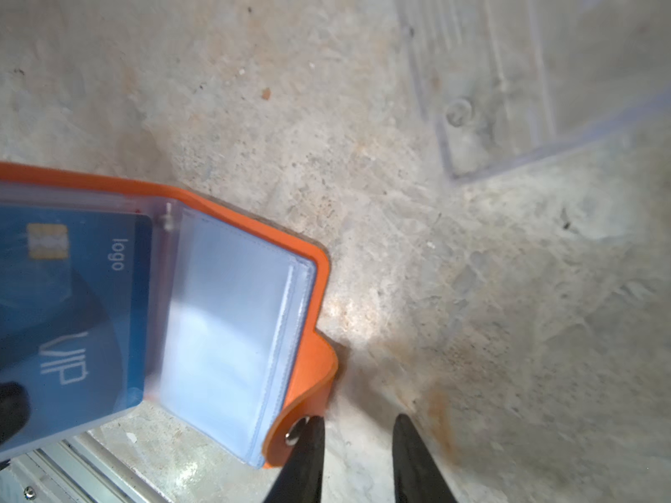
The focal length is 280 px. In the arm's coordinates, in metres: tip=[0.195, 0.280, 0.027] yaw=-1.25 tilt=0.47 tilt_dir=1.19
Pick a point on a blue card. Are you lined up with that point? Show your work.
Blue card: at (56, 266)
Where the gripper would land: (365, 404)
Offset right in the picture ≈ -0.091 m
Offset up in the picture ≈ 0.052 m
Picture right, in the arm's axes = (cos(yaw), sin(yaw)) = (cos(-1.25), sin(-1.25)) = (0.315, -0.949)
Picture up, in the arm's axes = (-sin(yaw), cos(yaw)) = (0.949, 0.315)
Move = offset right * picture right + offset up * picture up = -0.091 * (0.315, -0.949) + 0.052 * (0.949, 0.315) = (0.021, 0.103) m
New position = tip + move = (0.195, 0.280) + (0.021, 0.103) = (0.216, 0.383) m
Distance to move = sqrt(0.021^2 + 0.103^2) = 0.105 m
Lined up (within 0.02 m)? 0.105 >= 0.02, so no
